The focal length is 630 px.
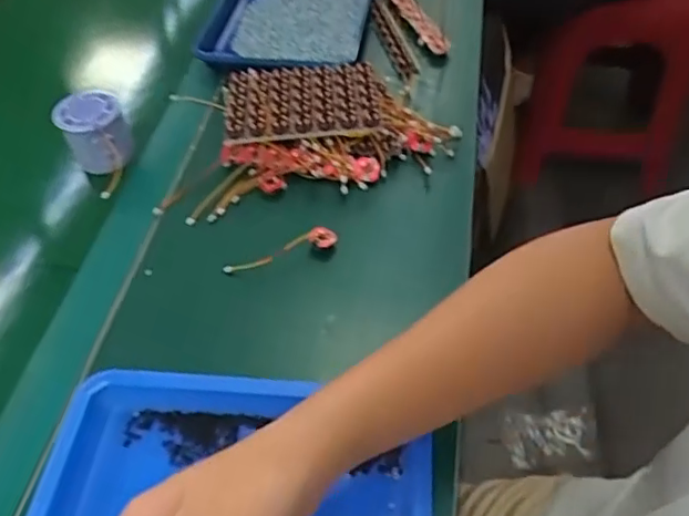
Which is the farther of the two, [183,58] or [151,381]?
[183,58]

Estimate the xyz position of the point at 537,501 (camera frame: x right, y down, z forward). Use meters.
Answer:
(0.167, 0.210, 0.549)

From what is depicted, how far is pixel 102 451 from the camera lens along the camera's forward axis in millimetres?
386

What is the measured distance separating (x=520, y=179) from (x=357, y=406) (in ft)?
4.306

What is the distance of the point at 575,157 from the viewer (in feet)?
4.918

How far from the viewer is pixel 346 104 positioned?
21.41 inches

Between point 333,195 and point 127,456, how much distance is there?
265 millimetres

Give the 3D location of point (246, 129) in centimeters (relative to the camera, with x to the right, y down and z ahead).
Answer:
(-8.2, -10.8, 53.3)

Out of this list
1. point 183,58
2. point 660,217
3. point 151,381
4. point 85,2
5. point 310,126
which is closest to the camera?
point 660,217

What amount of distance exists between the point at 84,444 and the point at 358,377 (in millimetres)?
181

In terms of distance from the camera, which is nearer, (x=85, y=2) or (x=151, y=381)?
(x=151, y=381)

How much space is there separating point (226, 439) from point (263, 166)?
24.1cm

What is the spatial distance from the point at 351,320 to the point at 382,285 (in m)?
0.059

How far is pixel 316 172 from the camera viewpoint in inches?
20.89

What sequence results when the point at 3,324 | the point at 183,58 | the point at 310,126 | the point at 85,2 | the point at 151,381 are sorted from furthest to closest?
the point at 85,2 → the point at 183,58 → the point at 310,126 → the point at 3,324 → the point at 151,381

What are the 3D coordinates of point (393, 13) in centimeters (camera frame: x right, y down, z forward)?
(5.5, -27.3, 70.8)

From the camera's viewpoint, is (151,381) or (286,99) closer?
(151,381)

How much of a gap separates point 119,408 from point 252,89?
0.307 m

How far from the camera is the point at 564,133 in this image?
4.722 feet

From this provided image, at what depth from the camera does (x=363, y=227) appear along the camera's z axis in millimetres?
581

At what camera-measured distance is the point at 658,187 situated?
1699 mm

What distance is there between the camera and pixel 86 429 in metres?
0.381

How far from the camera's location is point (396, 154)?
0.552 m
